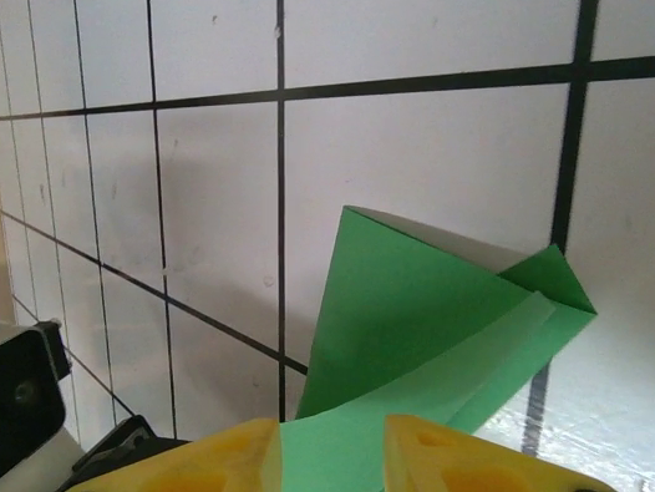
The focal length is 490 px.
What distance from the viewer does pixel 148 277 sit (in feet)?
0.911

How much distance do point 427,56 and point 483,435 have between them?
0.336ft

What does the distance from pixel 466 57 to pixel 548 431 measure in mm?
94

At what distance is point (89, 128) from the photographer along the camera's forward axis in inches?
12.34

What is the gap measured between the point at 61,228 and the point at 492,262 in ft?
1.204

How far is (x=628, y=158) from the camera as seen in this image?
100 mm

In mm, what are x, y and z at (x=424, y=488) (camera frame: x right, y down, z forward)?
(13, 32, 63)

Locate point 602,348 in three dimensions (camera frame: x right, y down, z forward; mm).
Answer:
(61, 23, 108)

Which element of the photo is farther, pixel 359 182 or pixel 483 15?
pixel 359 182

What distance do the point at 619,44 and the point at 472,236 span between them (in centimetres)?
5.1

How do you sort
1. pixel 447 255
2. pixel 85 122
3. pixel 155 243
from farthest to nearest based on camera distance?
pixel 85 122, pixel 155 243, pixel 447 255

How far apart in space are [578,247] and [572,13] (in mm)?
49

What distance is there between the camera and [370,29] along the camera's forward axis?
142 millimetres

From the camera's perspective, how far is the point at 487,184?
4.83 inches

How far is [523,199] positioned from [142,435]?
18.4cm

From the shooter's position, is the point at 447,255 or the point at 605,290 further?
the point at 447,255

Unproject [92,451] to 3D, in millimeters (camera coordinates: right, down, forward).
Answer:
(-97, 85, 198)

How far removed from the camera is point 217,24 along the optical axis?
0.642 feet

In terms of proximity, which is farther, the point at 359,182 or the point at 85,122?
the point at 85,122

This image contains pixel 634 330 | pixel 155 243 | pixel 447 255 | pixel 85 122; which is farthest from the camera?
pixel 85 122

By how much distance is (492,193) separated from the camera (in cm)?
12.2

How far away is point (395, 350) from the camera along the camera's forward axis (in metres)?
0.149

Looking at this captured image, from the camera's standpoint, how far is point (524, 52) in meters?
0.112
